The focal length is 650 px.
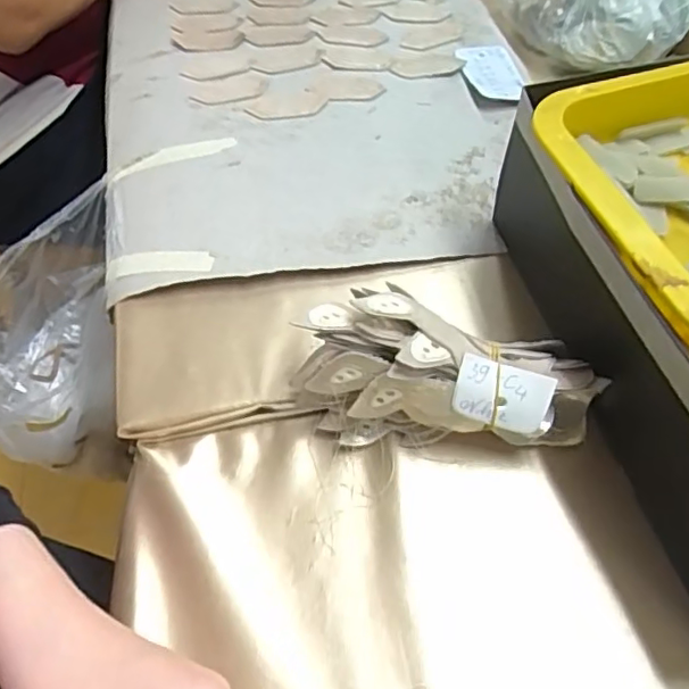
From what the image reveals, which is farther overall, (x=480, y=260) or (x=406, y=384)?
(x=480, y=260)

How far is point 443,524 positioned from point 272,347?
0.501ft

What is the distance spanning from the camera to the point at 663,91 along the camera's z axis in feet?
1.284

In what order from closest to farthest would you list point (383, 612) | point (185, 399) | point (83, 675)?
point (83, 675) → point (383, 612) → point (185, 399)

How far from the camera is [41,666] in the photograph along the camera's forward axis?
9.94 inches

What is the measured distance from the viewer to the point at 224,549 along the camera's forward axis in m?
0.359

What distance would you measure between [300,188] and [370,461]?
0.232 meters

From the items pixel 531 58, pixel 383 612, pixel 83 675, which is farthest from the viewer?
pixel 531 58

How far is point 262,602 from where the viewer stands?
0.345 m

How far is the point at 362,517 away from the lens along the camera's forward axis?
370 mm

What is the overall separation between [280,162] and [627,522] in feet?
1.196

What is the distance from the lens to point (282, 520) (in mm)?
371

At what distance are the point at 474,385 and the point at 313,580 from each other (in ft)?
0.445

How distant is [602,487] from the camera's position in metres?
0.375

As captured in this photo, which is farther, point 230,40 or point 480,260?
point 230,40

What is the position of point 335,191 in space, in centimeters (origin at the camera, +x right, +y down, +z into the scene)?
(-0.6, -11.9, 50.6)

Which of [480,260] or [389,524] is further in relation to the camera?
[480,260]

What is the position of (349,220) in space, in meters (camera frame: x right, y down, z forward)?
(0.004, -0.093, 0.486)

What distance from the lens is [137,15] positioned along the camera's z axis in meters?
0.669

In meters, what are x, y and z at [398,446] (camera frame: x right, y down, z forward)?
(0.032, 0.061, 0.390)

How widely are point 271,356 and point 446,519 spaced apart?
147mm

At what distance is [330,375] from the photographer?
36.9 cm

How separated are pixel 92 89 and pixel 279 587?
0.614 metres
